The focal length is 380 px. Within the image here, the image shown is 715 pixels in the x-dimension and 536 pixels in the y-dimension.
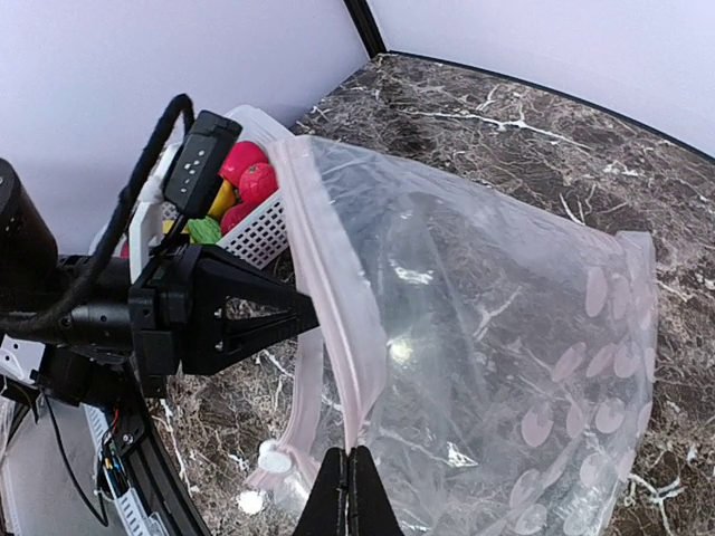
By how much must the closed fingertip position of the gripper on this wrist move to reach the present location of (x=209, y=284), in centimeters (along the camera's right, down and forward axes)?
(-7.2, -4.4, 9.7)

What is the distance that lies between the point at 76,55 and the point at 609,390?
29.48 inches

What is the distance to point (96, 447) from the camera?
0.445 metres

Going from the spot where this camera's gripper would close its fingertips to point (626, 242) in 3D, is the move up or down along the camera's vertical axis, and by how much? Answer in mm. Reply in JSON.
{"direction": "up", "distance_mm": 77}

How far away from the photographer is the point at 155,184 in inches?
6.64

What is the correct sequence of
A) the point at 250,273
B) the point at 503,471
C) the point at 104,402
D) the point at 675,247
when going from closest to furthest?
the point at 250,273, the point at 503,471, the point at 675,247, the point at 104,402

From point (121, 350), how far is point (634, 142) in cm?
55.5

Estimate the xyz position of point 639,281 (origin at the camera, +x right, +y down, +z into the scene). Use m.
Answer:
(0.268, 0.012, 0.280)

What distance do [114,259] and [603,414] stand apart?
1.190 feet

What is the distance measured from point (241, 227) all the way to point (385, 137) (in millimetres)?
264

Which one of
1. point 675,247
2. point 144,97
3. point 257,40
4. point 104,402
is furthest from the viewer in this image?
point 257,40

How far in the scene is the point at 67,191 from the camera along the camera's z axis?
0.489 meters

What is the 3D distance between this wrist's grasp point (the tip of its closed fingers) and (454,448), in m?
0.210

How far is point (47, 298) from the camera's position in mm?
166

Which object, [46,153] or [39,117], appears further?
[46,153]

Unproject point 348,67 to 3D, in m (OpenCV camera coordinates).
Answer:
(0.001, -0.411, 0.709)

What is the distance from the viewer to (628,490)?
0.707 feet

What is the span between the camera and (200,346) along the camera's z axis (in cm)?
19.9

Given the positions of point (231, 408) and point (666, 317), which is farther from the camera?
point (231, 408)

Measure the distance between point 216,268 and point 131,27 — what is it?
19.65 inches

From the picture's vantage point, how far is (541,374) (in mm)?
274

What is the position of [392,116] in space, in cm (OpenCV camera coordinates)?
(6.9, -23.1, 54.9)

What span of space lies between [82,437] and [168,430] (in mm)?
212

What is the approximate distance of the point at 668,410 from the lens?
231mm

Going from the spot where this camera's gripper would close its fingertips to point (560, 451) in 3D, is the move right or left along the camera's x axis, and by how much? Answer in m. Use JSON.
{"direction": "right", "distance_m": 0.166}

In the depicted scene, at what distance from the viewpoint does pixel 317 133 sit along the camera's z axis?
23.49 inches

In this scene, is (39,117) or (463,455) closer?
(463,455)
